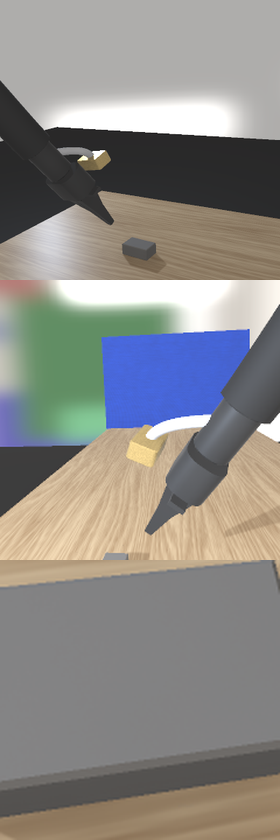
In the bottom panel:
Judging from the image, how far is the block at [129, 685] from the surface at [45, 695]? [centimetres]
1.5 centimetres
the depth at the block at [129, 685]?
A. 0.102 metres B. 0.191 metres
B
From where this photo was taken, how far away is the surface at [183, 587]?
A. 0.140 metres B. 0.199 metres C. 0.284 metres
B
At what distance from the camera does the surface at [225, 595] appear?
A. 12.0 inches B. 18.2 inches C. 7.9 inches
C
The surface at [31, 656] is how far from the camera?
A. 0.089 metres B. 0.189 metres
B
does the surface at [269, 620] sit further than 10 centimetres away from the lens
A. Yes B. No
A
